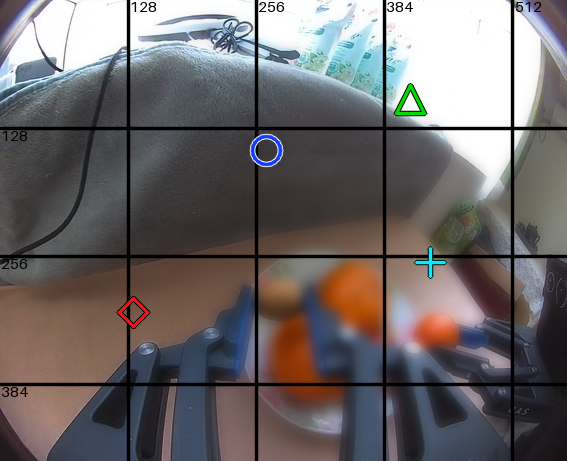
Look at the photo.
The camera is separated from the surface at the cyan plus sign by 31.5 centimetres.
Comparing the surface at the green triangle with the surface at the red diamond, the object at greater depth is the surface at the green triangle.
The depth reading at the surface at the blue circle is 15.6 centimetres.
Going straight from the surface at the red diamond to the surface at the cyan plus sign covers 43.0 centimetres.
